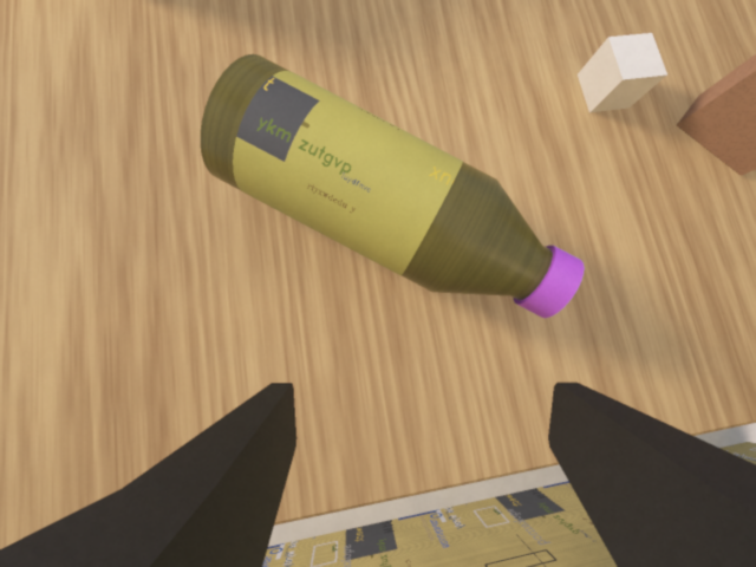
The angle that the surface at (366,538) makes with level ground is 90 degrees.
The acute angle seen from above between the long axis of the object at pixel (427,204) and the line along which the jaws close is 28 degrees.
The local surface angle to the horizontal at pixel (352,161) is 12 degrees.
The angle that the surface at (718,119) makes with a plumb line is 0 degrees.
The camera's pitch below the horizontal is 78 degrees.
